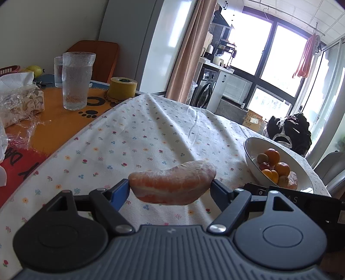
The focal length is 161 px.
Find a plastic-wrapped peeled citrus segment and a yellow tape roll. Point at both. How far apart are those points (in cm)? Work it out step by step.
Plastic-wrapped peeled citrus segment: at (173, 183), depth: about 12.1 cm
Yellow tape roll: at (123, 87), depth: about 40.7 cm
Difference across the image: about 22.7 cm
Depth difference = 40.7 - 12.1 = 28.6 cm
Distance = sqrt(difference across the image^2 + depth difference^2) = sqrt(22.7^2 + 28.6^2) = 36.5 cm
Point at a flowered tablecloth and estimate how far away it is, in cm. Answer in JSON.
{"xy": [151, 129], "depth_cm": 32.4}
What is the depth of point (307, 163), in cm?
46.9
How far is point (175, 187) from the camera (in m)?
0.12
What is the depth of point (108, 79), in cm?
84.0
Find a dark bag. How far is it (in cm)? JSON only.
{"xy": [288, 132], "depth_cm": 102.9}
